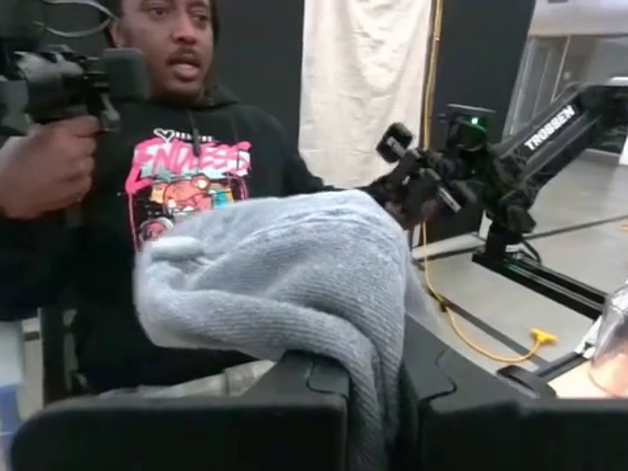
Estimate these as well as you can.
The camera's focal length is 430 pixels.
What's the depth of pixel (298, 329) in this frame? Maybe 0.076 m.
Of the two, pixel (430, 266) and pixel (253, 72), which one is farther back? Farther: pixel (430, 266)
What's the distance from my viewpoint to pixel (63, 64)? Its depth is about 0.343 m.
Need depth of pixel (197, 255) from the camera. Around 0.106 m.
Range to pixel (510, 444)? Its depth is about 0.037 m.
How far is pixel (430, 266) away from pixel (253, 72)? roughly 1.750 m
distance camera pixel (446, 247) Approximately 3.303 m.
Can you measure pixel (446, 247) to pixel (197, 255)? It comes to 3.369 m.
